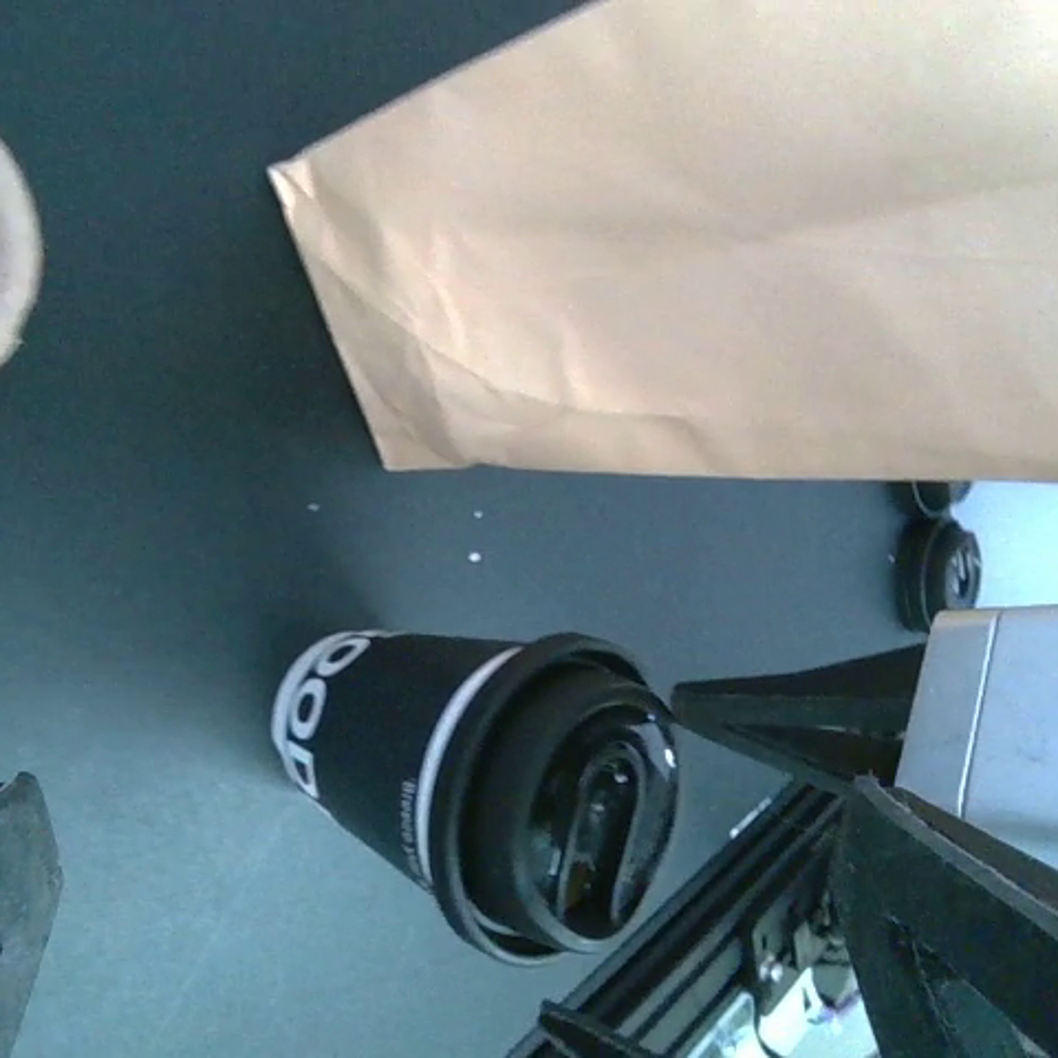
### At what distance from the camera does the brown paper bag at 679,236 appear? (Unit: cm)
Roughly 19.7 cm.

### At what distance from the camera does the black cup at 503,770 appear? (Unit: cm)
Roughly 21.0 cm.

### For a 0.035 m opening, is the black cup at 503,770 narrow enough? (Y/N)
N.

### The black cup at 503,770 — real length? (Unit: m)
0.112 m, roughly.

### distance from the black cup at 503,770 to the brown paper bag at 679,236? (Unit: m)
Around 0.132 m, point to point.

